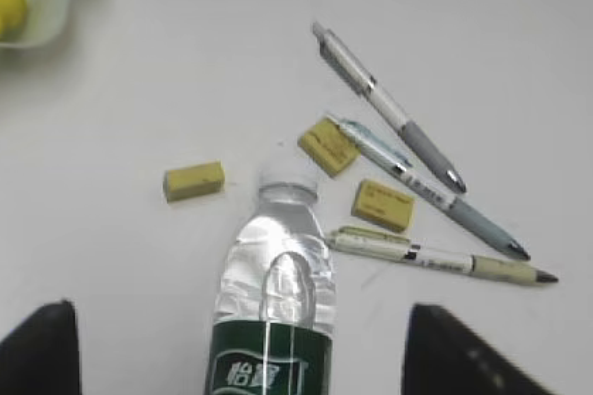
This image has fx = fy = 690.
Are my finger tips less than 88 millimeters off from the bottle at x=268, y=370? Write 1 for yes and 0 for no.
0
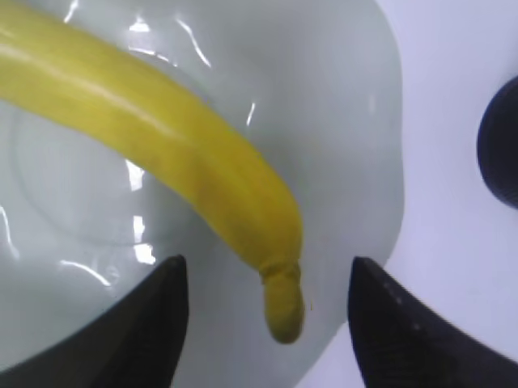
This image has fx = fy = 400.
Are my finger tips less than 40 millimeters off from the yellow banana at x=162, y=137? Write 1 for yes and 0 for no.
0
